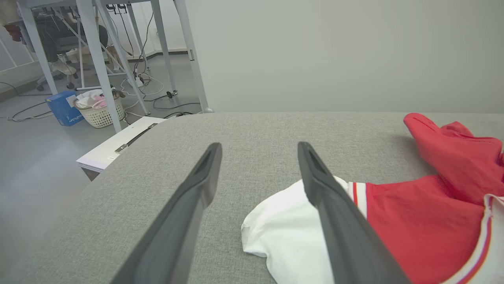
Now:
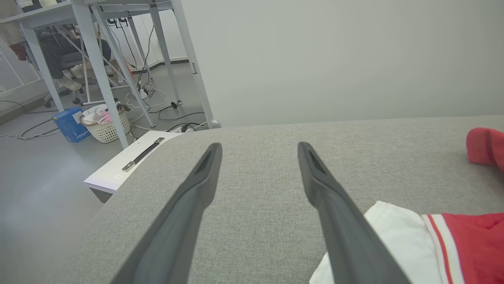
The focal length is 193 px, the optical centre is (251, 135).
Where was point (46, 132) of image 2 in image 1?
[38, 114]
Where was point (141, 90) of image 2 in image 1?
[137, 79]
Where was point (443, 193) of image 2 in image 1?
[414, 172]
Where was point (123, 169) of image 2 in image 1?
[115, 150]
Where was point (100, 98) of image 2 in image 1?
[95, 84]
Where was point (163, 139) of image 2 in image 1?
[157, 124]
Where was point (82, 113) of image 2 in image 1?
[76, 97]
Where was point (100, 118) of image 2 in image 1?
[94, 102]
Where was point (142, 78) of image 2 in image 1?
[138, 66]
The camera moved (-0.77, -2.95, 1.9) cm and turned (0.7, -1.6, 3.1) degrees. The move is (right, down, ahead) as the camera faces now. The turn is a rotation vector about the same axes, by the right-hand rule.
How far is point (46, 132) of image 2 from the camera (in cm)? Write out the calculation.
Same point in image 1: (38, 114)
Lens distortion: too large to triangulate
Estimated depth ≈ 152.2 cm
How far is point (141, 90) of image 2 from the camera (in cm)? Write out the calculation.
Same point in image 1: (137, 79)
Lens distortion: small
Without the rotation = (137, 79) rotated by (-0.7, 1.6, -3.1) degrees = (142, 88)
Shift in y = 88 − 90 = -2 px, too small to triangulate
Estimated depth ≈ 185.6 cm
